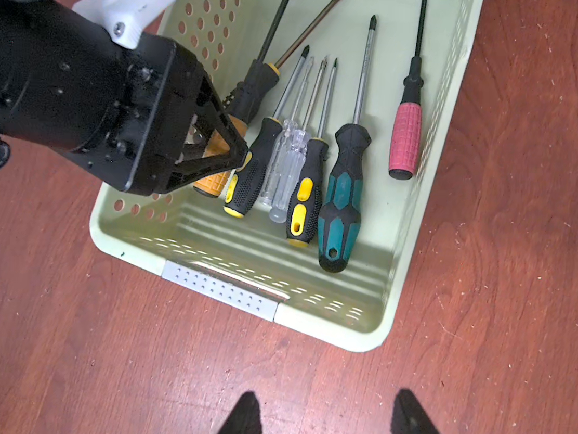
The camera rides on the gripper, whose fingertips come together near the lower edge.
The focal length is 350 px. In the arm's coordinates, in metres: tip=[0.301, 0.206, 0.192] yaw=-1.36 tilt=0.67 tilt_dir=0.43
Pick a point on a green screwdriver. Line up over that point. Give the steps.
Green screwdriver: at (341, 211)
Spot straight below the gripper: (367, 351)
Offset right in the image ≈ -0.024 m
Offset up in the image ≈ 0.085 m
Image right, in the arm's axes = (cos(yaw), sin(yaw)) = (cos(-1.36), sin(-1.36)) = (0.209, -0.978)
Image up, in the arm's axes = (-sin(yaw), cos(yaw)) = (0.978, 0.209)
Move = offset right * image right + offset up * image up = -0.024 * (0.209, -0.978) + 0.085 * (0.978, 0.209) = (0.078, 0.041) m
New position = tip + move = (0.301, 0.206) + (0.078, 0.041) = (0.379, 0.247) m
Distance to move = sqrt(0.078^2 + 0.041^2) = 0.088 m
Lined up before moving (within 0.02 m)? 0.088 >= 0.02, so no
